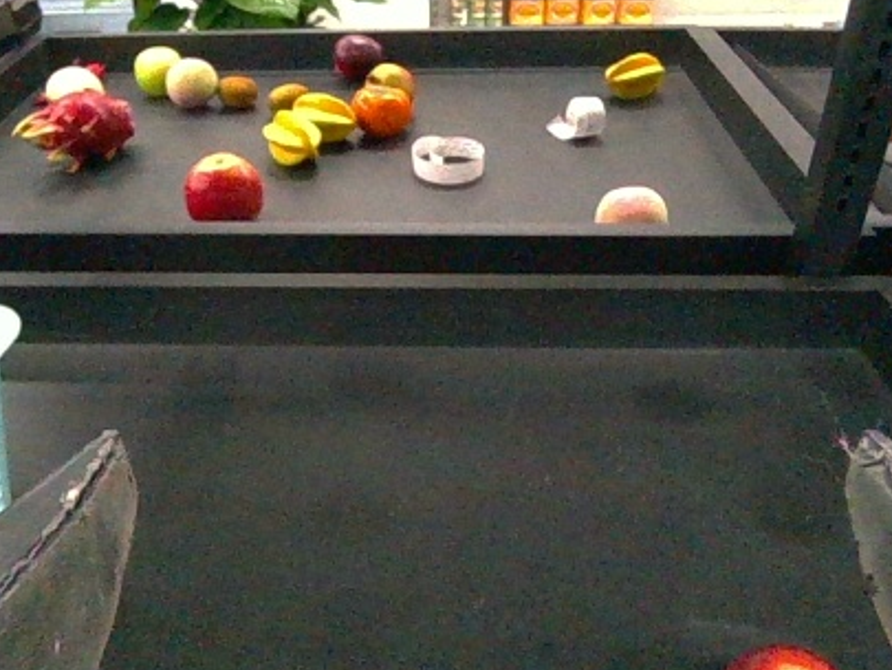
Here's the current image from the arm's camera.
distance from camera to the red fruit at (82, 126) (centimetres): 115.0
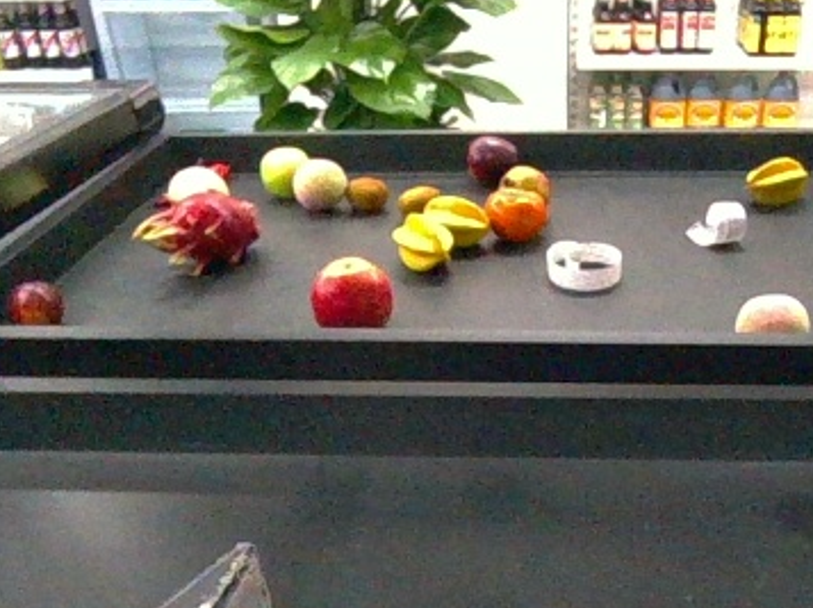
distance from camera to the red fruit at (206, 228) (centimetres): 115.0
